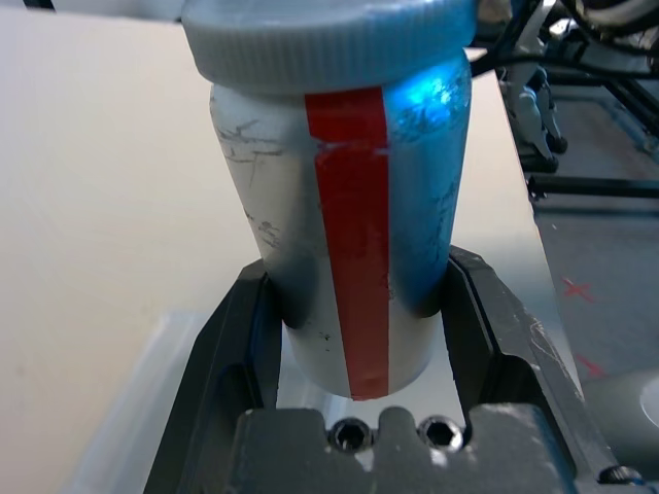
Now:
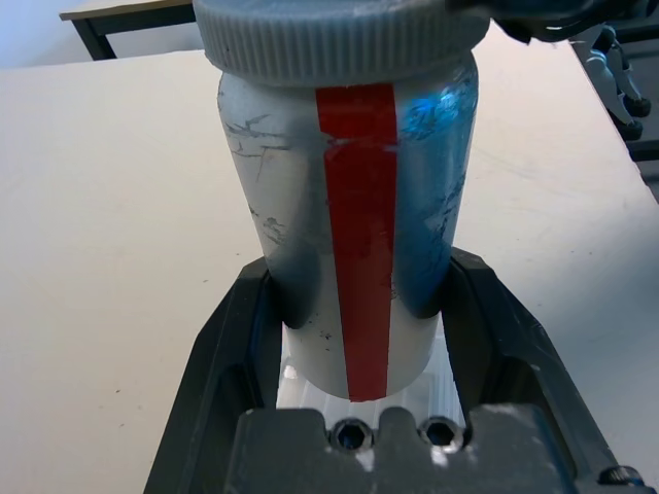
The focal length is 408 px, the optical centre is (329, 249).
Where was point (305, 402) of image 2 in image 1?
hidden
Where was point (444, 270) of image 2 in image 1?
on the gripper
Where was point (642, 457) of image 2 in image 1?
hidden
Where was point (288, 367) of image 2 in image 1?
hidden
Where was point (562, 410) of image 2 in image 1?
on the gripper
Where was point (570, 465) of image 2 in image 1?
on the gripper
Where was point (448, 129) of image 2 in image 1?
on the gripper
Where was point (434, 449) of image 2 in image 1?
on the gripper
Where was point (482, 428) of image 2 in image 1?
on the gripper
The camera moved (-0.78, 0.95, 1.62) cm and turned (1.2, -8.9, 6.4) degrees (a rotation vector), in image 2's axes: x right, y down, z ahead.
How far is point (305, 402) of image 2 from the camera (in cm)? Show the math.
Same point in image 1: hidden, so can't triangulate
Depth ≈ 19.9 cm
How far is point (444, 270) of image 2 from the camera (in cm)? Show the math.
Same point in image 1: it moves with the camera, so can't triangulate
Depth ≈ 10.4 cm
